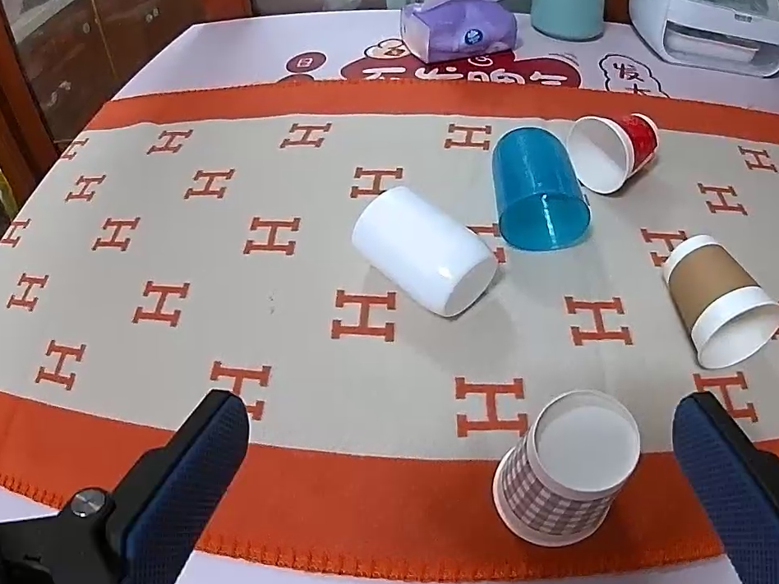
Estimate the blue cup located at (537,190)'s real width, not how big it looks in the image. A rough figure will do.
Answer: My estimate is 3 inches.
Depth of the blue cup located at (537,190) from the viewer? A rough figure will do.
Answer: The blue cup located at (537,190) sits about 15 inches away.
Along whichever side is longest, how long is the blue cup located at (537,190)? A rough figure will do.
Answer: Probably 4 inches.
